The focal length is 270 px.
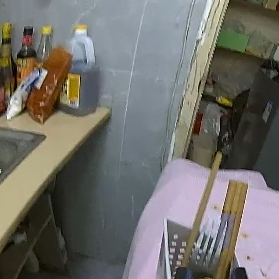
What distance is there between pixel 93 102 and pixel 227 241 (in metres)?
0.631

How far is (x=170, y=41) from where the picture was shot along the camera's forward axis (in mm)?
716

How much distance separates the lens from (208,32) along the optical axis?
0.689m

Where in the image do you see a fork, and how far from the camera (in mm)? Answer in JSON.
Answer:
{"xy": [210, 235], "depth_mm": 228}

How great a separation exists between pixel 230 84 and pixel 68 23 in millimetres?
1424

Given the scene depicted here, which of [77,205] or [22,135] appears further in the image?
[77,205]

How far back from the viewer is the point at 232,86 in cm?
188.1

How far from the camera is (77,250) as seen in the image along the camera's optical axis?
1.171 metres

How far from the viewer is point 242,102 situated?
162.7cm

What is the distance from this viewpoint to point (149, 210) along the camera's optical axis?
0.472 meters

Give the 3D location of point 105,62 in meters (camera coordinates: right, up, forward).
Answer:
(-0.109, 0.229, 0.784)

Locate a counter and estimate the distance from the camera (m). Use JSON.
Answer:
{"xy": [9, 218], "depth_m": 0.410}

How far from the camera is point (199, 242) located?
0.744ft

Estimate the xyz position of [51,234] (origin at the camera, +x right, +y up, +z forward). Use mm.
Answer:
(-359, -342, 977)

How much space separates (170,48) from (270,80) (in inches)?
27.78

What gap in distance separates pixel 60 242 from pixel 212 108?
4.111 ft

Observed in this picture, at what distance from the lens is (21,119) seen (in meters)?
0.733

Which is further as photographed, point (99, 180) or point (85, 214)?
point (85, 214)
